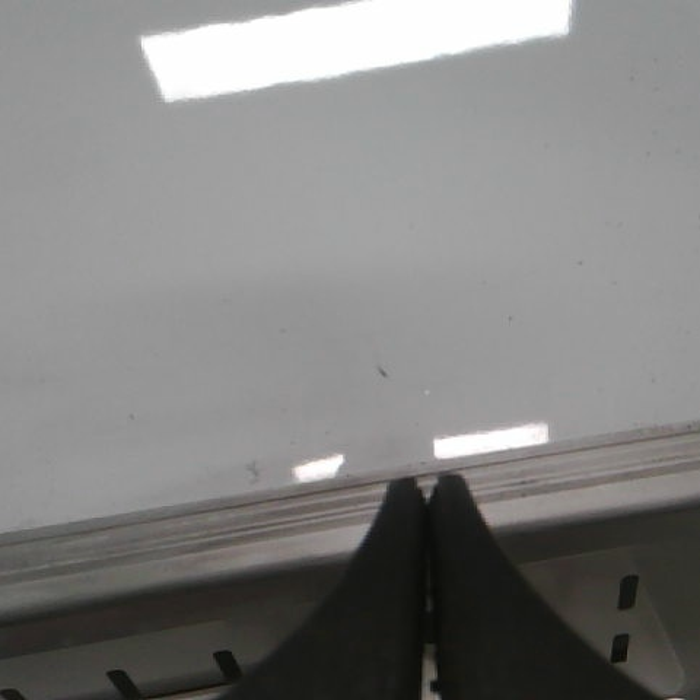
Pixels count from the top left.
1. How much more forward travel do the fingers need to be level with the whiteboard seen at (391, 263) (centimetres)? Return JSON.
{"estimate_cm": 8.9}
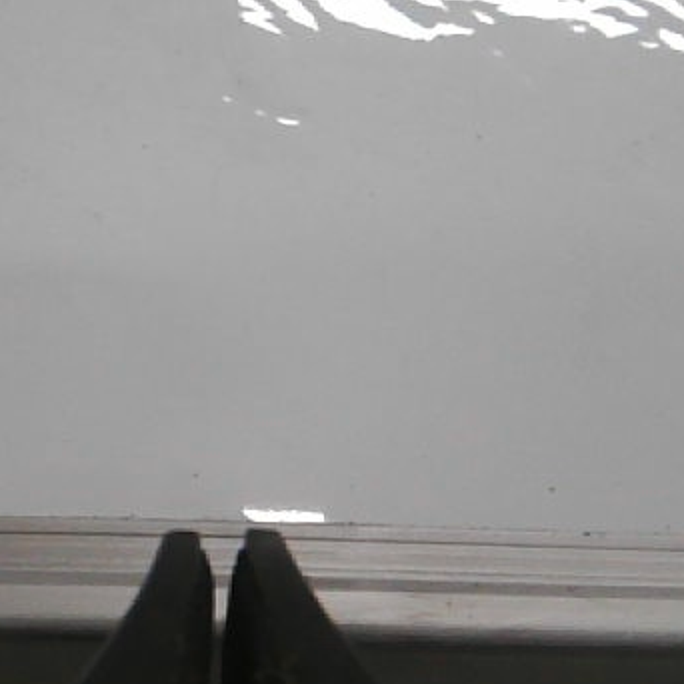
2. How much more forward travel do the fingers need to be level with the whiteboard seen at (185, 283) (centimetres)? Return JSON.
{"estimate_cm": 7.2}
